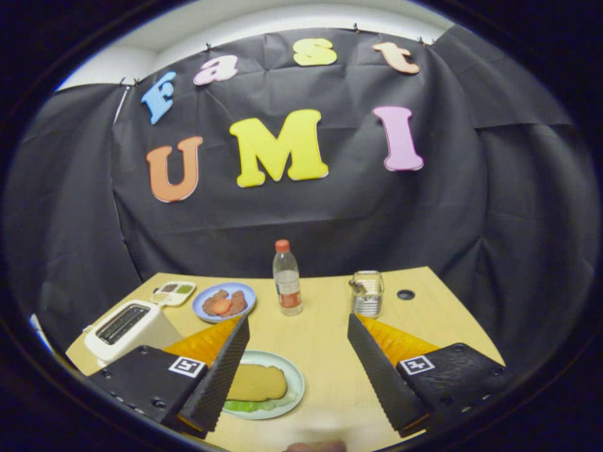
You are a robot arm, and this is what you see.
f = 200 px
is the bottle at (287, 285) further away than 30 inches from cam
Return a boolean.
false
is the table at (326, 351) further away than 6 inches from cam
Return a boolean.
true
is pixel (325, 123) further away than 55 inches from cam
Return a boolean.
false
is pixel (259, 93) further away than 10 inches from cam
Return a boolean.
true
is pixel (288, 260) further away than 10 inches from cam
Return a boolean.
true
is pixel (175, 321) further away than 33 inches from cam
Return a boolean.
false
